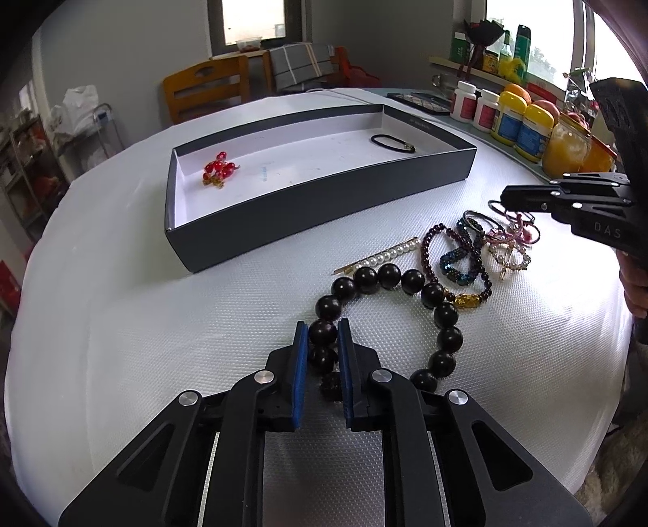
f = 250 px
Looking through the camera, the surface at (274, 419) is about 2.4 inches away.
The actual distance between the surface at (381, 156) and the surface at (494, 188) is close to 5.6 inches.
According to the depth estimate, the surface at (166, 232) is 4.9 inches from the camera.
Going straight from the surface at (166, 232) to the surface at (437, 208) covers 8.3 inches.
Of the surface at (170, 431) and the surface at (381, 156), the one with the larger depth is the surface at (381, 156).
